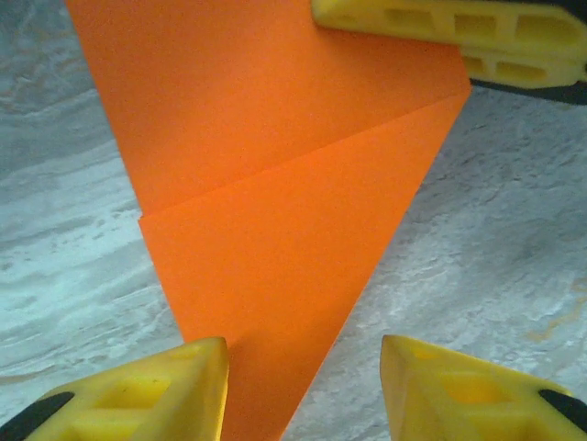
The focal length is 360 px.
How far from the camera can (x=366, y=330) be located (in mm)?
126

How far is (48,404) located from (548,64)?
0.360 ft

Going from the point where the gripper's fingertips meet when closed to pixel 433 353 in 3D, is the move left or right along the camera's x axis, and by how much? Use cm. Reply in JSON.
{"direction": "right", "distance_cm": 2.8}

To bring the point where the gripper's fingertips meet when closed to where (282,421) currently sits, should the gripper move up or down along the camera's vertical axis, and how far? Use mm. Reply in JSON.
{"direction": "down", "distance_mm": 33}

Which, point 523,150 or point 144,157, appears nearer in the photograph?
point 144,157

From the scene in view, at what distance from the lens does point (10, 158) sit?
0.11m

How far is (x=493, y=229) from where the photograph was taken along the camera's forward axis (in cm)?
13.2

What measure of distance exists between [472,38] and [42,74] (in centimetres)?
11.9

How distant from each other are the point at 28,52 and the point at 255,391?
0.416 feet

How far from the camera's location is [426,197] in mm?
128

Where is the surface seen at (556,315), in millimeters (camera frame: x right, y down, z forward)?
(99, 36, 137)

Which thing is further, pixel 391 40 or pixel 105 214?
pixel 105 214

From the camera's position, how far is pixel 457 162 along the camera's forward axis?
0.425ft

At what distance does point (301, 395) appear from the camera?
11.8cm

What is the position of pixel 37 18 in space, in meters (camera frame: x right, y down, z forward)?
(-0.079, -0.061, 0.108)

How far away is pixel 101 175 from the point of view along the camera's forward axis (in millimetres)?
112

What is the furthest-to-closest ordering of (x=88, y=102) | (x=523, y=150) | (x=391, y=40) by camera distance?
(x=523, y=150)
(x=88, y=102)
(x=391, y=40)

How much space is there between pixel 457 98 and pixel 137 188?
0.10m

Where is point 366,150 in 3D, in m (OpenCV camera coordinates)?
(0.019, -0.019, 0.098)

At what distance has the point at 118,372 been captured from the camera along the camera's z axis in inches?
2.81

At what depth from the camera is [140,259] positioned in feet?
0.38

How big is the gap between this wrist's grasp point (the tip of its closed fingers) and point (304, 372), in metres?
0.03

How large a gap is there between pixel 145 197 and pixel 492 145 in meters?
0.12

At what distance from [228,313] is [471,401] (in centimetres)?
7.1

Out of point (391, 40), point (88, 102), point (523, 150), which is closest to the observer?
point (391, 40)

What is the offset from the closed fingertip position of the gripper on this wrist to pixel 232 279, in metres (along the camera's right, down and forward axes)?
(-0.022, -0.017, 0.019)

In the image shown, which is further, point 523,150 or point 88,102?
point 523,150
